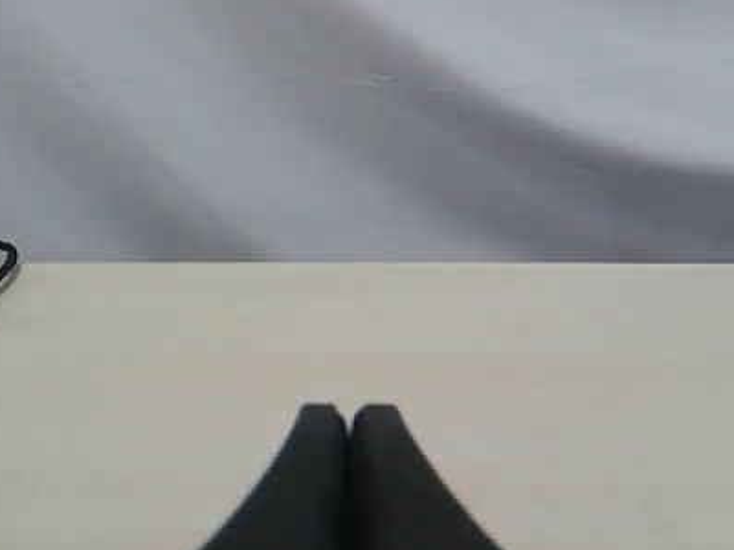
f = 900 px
Between the spot at pixel <540, 479> and the spot at pixel <48, 297>, the one closer to the camera is the spot at pixel <540, 479>.
Between the spot at pixel <527, 209> and the spot at pixel <646, 279>, the one closer to the camera is the spot at pixel <646, 279>.
Between the spot at pixel <70, 270> and the spot at pixel <88, 142>, the one closer to the camera is the spot at pixel <70, 270>.
The spot at pixel <672, 396> lies at roughly 21 in from the camera.
A straight line from the spot at pixel <540, 479> to the spot at pixel <70, 270> would be 16 in long.
In the real scene, the spot at pixel <672, 396> and the spot at pixel <48, 297> are separated by 17 in, point to point.
